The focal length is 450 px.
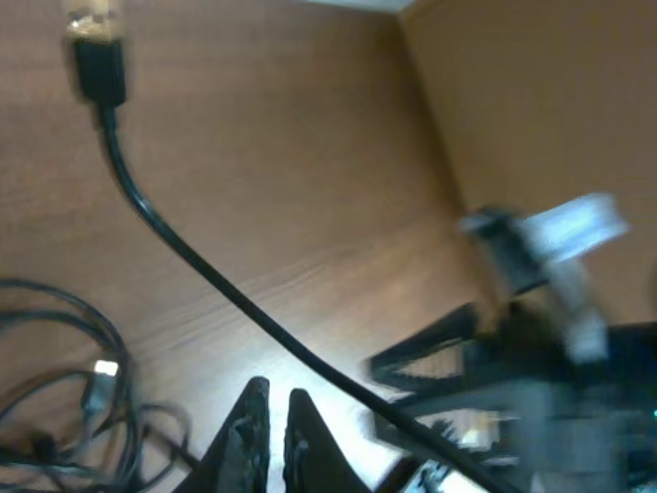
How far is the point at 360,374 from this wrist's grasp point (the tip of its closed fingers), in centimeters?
57.6

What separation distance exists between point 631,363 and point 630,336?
19 millimetres

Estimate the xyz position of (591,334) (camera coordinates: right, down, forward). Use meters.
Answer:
(0.130, 0.044, 0.231)

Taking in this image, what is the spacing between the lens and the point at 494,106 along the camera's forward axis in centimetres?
91.7

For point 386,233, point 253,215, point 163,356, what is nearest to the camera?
point 163,356

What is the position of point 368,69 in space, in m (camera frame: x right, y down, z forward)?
(0.074, -0.333, 0.843)

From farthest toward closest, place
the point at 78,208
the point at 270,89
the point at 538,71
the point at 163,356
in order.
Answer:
the point at 538,71 > the point at 270,89 > the point at 163,356 > the point at 78,208

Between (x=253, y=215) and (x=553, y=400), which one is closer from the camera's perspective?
(x=553, y=400)

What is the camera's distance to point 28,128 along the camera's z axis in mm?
386

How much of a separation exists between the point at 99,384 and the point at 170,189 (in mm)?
215

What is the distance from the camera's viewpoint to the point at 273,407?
78 mm

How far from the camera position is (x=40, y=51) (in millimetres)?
408

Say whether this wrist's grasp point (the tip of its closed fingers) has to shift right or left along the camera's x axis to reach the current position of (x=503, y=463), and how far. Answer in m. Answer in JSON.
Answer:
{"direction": "right", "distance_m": 0.090}

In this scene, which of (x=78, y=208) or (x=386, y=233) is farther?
(x=386, y=233)

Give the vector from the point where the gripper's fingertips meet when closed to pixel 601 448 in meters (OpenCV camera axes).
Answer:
(0.132, 0.057, 0.116)

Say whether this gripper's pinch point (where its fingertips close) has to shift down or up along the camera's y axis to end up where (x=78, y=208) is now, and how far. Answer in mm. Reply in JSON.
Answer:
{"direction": "up", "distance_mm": 70}

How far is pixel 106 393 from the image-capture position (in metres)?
0.390

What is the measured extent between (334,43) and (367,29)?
0.131 metres

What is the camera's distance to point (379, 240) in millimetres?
751

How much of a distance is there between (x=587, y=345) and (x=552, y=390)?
4.3 cm

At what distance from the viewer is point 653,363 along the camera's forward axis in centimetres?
22.3

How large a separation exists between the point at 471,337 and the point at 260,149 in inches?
16.17

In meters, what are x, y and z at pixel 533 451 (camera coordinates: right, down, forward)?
(0.090, 0.090, 0.203)

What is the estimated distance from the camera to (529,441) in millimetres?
203

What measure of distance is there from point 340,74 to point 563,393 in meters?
0.676

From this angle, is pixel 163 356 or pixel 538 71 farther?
pixel 538 71

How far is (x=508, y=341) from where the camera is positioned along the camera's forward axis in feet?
0.777
